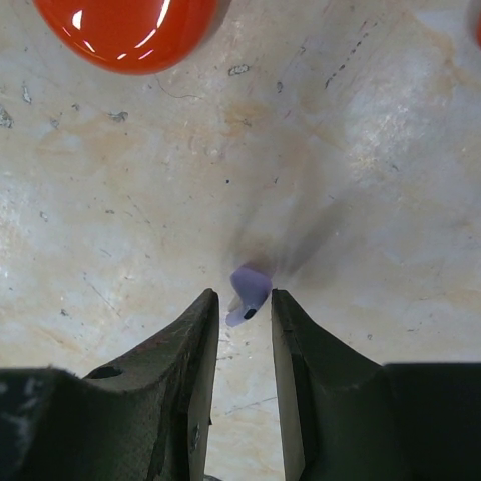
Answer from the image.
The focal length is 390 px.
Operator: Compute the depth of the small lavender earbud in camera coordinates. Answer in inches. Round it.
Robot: 6 inches
